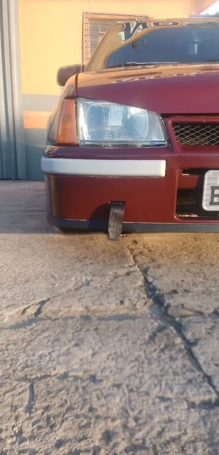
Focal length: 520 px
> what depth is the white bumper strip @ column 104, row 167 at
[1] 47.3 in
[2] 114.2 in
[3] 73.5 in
3
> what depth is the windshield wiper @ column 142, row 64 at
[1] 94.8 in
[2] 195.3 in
1
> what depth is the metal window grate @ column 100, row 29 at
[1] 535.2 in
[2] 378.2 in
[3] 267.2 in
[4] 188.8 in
4
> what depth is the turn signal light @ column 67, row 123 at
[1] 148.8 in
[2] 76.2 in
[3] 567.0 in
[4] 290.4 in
2
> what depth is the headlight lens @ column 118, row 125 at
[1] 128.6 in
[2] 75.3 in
2
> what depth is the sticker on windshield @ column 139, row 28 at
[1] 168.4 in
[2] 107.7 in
2
